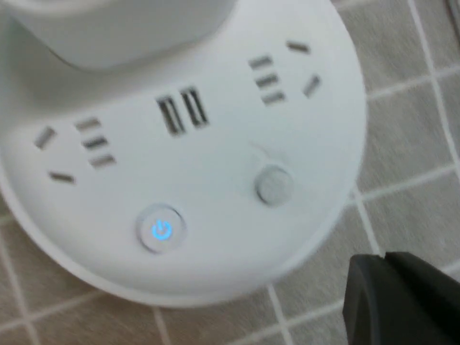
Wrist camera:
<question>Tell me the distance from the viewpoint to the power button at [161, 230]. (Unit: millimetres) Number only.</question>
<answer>154</answer>
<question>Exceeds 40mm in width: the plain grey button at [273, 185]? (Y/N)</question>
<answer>N.</answer>
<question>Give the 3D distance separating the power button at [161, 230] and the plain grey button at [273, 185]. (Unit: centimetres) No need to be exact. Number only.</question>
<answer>4</answer>
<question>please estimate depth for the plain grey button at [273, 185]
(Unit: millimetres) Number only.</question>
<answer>158</answer>
